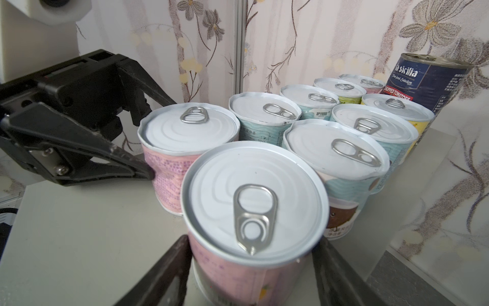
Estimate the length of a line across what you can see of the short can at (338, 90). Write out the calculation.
True span ~ 7.2 cm
Opposite edges: (313, 82), (360, 97)
Apparent span = sqrt((360 - 313)**2 + (97 - 82)**2) = 49 px
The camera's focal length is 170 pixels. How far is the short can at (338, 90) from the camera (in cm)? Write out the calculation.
Distance = focal length * true span / apparent span = 170 * 7.2 / 49 = 25.0 cm
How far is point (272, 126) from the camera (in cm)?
14.9
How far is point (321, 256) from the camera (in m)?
0.08
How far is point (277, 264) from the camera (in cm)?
6.3
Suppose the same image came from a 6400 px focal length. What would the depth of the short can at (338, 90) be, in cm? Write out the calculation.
Distance = focal length * true span / apparent span = 6400 * 7.2 / 49 = 940.4 cm
